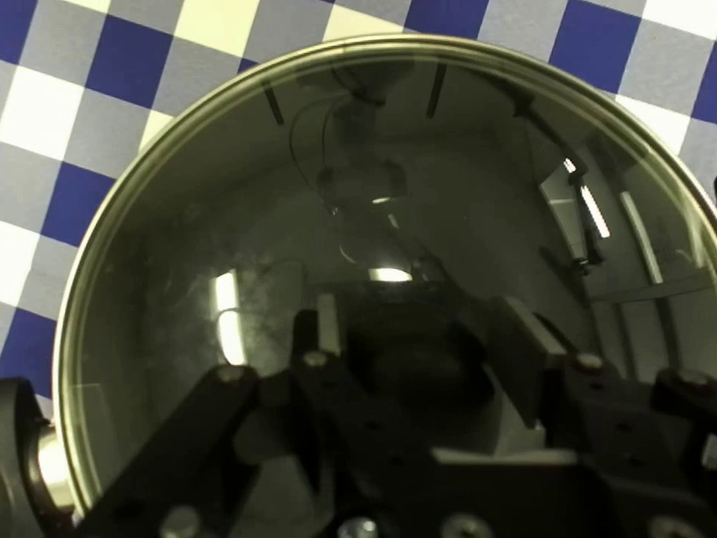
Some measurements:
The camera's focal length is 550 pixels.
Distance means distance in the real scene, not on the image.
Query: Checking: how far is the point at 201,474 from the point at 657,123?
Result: 0.313m.
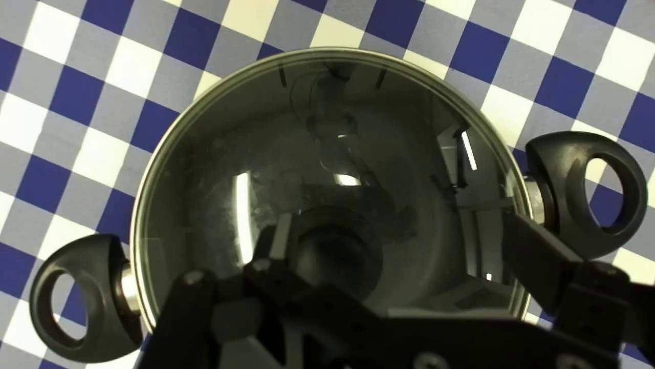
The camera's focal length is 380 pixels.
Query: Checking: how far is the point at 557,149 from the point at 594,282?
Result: 0.146m.
